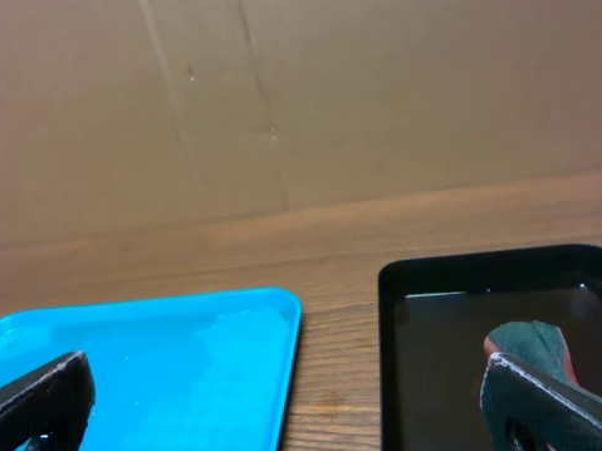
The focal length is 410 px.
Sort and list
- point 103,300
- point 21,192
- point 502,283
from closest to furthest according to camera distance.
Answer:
1. point 502,283
2. point 103,300
3. point 21,192

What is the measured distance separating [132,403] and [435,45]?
0.530 metres

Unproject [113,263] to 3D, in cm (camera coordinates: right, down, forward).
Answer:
(-29.0, 5.8, 61.9)

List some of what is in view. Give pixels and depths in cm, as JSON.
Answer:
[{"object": "sponge", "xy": [530, 342], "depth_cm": 28.0}, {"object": "black tray", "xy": [440, 364], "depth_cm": 31.5}]

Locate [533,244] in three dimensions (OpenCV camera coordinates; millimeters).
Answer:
(244, 20, 437)

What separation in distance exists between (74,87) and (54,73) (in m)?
0.037

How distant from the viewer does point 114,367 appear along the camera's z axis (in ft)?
1.287

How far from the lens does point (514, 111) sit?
546 millimetres

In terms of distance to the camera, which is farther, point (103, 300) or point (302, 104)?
point (302, 104)

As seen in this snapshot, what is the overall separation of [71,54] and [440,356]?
25.57 inches

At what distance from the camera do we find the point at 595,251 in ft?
1.107

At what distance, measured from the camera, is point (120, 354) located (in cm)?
40.9

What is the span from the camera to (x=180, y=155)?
647 mm

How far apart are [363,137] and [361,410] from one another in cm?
39.5

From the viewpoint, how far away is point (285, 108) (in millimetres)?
590

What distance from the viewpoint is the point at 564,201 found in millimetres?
500

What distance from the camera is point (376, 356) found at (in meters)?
0.341

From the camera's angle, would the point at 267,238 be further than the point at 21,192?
No
